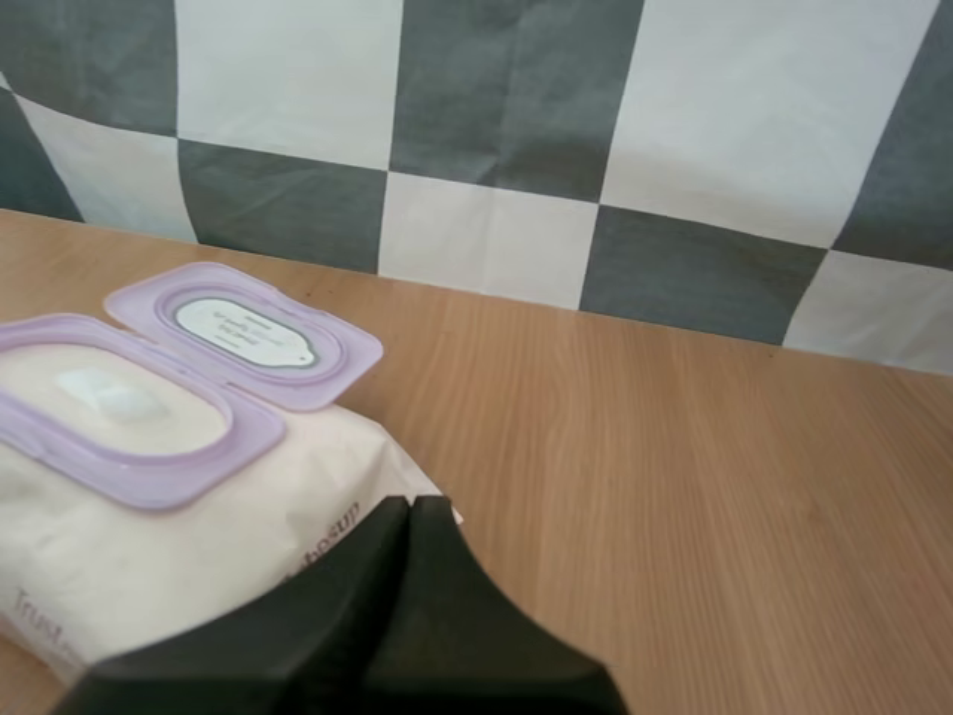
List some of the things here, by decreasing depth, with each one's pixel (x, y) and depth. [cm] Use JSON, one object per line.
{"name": "checkered cloth", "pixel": [775, 172], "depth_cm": 37.5}
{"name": "white wet wipes pack", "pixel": [149, 493], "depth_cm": 17.5}

